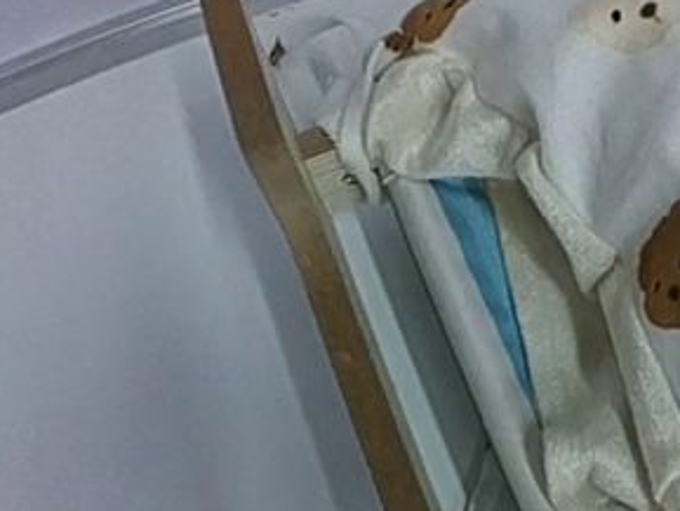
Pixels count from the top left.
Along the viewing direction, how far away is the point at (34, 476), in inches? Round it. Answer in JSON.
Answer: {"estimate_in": 13}
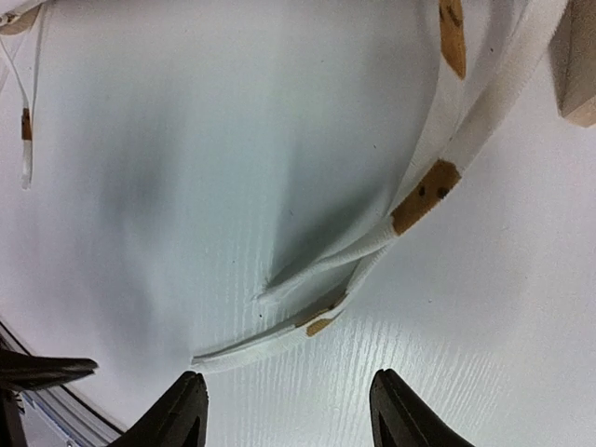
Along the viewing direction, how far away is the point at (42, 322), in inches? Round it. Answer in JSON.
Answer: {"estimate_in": 10}
